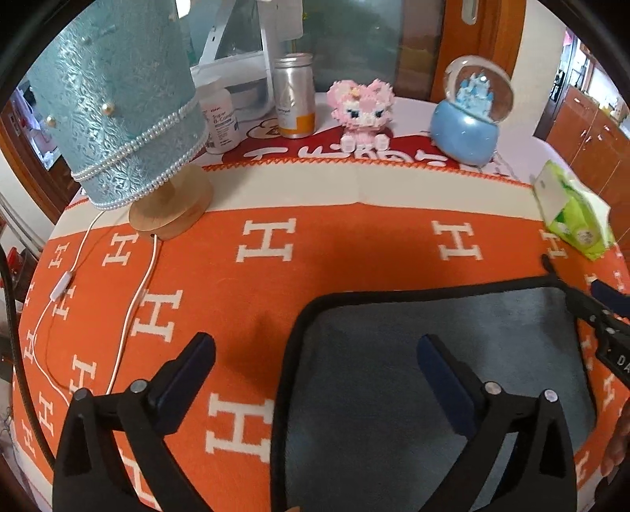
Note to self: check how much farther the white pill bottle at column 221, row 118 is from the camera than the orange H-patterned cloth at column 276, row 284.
About 5.8 centimeters
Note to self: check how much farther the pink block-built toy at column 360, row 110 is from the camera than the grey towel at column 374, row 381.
About 9.3 centimeters
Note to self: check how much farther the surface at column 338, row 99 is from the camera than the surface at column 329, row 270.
About 3.9 centimeters
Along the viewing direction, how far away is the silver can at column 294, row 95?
About 23.8 centimeters
